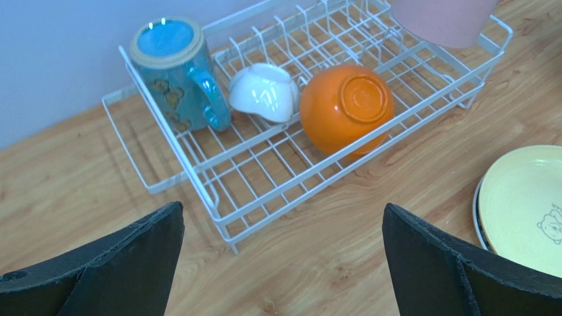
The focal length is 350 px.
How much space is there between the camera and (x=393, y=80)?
1.829 ft

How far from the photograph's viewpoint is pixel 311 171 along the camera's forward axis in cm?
35.9

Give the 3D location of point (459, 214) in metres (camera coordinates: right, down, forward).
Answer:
(0.222, 0.070, 0.434)

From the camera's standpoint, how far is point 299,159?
1.598 feet

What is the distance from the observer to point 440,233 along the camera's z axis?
10.8cm

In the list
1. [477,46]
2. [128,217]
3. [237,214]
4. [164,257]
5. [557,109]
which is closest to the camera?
[164,257]

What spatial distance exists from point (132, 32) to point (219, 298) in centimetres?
39.2

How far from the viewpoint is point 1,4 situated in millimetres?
414

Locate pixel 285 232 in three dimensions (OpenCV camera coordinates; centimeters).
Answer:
(0.6, 9.2, 43.5)

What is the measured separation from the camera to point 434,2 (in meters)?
0.307

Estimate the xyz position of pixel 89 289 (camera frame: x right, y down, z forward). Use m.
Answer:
(-0.042, 0.029, 0.077)

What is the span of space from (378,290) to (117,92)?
47.5 centimetres

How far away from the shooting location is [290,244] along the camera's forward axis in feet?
1.397

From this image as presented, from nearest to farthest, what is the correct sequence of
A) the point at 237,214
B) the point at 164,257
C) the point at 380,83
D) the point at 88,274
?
the point at 88,274
the point at 164,257
the point at 237,214
the point at 380,83

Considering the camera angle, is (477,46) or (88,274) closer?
(88,274)

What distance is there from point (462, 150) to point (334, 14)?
323mm

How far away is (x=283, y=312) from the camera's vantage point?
1.257ft

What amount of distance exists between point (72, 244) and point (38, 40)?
0.266 m

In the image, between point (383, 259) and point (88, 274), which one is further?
point (383, 259)

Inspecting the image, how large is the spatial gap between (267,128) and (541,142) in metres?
0.381

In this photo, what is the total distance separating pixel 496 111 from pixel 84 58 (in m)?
0.604

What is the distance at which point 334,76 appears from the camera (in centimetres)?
40.1

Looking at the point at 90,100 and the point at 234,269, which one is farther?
the point at 90,100
